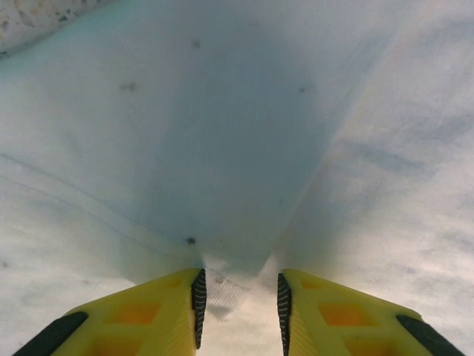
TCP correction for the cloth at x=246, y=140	0.0 in to the right and 1.7 in up.
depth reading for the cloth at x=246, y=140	3.3 in.
